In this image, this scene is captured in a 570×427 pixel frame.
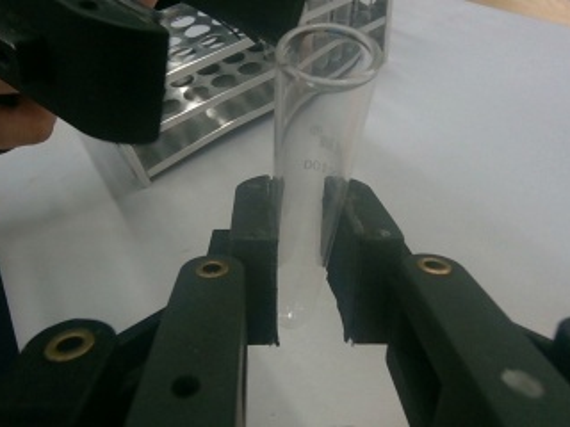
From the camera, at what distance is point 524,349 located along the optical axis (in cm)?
5.5

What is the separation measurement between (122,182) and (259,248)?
0.242 meters

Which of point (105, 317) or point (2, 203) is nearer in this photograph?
point (105, 317)

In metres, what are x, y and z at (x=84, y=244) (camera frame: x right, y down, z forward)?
(-0.133, 0.021, 0.252)

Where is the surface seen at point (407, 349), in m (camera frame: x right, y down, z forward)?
(0.023, 0.026, 0.075)

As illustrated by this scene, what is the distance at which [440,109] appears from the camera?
0.988 ft

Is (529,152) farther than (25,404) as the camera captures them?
Yes

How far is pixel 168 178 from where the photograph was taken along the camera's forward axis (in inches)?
11.18

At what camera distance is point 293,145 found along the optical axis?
72 mm

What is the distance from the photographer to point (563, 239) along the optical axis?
0.215 m

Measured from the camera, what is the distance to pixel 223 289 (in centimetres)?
6.7

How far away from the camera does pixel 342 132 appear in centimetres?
6.9

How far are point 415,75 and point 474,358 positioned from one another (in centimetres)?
32.5

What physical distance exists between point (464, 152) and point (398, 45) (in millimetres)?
157

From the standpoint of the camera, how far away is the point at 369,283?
0.080 meters

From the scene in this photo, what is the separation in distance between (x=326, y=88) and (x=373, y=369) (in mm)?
154

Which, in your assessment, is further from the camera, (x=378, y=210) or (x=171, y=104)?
(x=171, y=104)

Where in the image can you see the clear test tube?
(326, 116)
